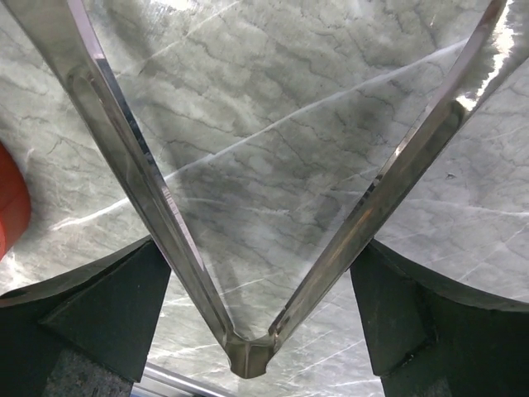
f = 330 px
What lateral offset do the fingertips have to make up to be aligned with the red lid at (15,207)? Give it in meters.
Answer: Left 0.106 m.
